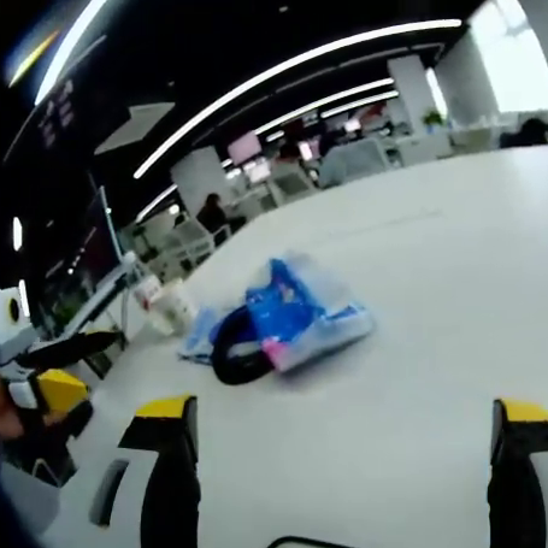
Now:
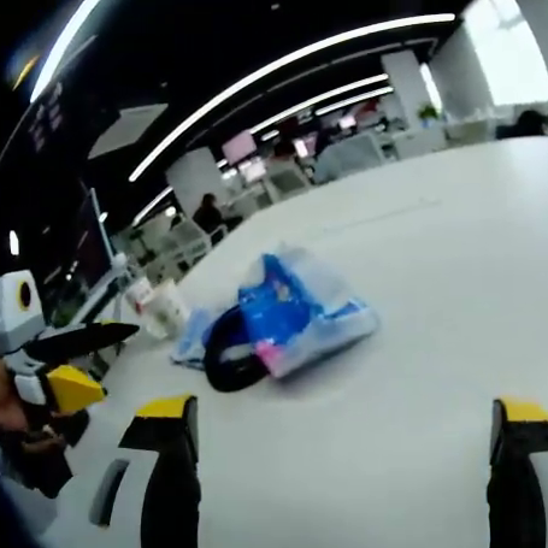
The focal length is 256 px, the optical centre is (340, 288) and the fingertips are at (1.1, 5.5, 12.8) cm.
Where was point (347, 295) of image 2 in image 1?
[348, 299]
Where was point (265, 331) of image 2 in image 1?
[271, 330]
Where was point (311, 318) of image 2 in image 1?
[313, 319]
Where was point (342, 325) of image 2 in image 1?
[342, 326]
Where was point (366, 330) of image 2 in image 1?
[364, 331]
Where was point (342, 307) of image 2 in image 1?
[342, 310]
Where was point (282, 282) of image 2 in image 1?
[287, 285]
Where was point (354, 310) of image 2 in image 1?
[353, 312]
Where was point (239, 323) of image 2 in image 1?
[246, 322]
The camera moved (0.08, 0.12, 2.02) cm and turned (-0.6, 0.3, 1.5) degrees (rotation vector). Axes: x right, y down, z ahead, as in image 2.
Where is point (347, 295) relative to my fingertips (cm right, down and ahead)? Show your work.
In image 1: (348, 299)
Lens distortion: small
Without the rotation = (348, 299) rotated by (0.6, -0.3, -1.5) degrees = (347, 296)
Disparity in y = 296 - 295 = 1 px, too small to triangulate
Estimated depth ≈ 20.0 cm
Right of the camera = (x - centre x) · depth / focal length = (347 - 340) · 20.0 / 256 = 0.5 cm
Down from the camera = (y - centre y) · depth / focal length = (295 - 288) · 20.0 / 256 = 0.5 cm
From the fingertips = (right, down, depth) - fingertips = (0.5, 0.5, 20.0) - (1.1, 5.5, 12.8) = (-0.6, -5.0, 7.2) cm
Is that point where the fingertips would close? no
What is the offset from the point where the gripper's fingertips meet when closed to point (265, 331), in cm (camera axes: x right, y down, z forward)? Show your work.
In image 1: (271, 330)
Lens distortion: small
Without the rotation = (271, 330) rotated by (0.6, -0.3, -1.5) degrees = (271, 329)
Disparity in x = 271 - 265 = 6 px, too small to triangulate
Estimated depth ≈ 21.8 cm
Right of the camera ≈ -6.7 cm
Down from the camera ≈ 3.8 cm
From the fingertips = (right, down, depth) - fingertips = (-6.7, 3.8, 21.8) - (1.1, 5.5, 12.8) = (-7.8, -1.7, 9.0) cm
Is that point where the fingertips would close? no
